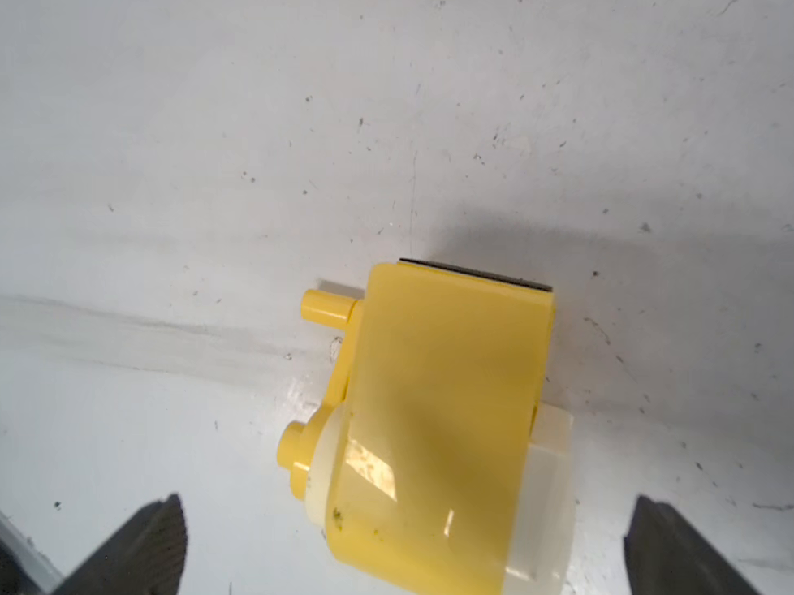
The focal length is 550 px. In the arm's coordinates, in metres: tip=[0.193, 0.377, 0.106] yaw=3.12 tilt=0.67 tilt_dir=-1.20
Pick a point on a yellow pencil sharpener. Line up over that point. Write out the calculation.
Yellow pencil sharpener: at (426, 459)
Spot straight below the gripper: (461, 465)
Error right in the image ≈ -0.009 m
Error up in the image ≈ 0.001 m
Image right, in the arm's axes = (cos(yaw), sin(yaw)) = (cos(3.12), sin(3.12)) = (-1.000, 0.022)
Image up, in the arm's axes = (-sin(yaw), cos(yaw)) = (-0.022, -1.000)
Move = error right * image right + error up * image up = -0.009 * (-1.000, 0.022) + 0.001 * (-0.022, -1.000) = (0.009, -0.001) m
Target = tip + move = (0.193, 0.377) + (0.009, -0.001) = (0.202, 0.376) m
Distance to move = sqrt(0.009^2 + (-0.001)^2) = 0.009 m
Already lined up (within 0.02 m)? 0.009 < 0.02, so yes
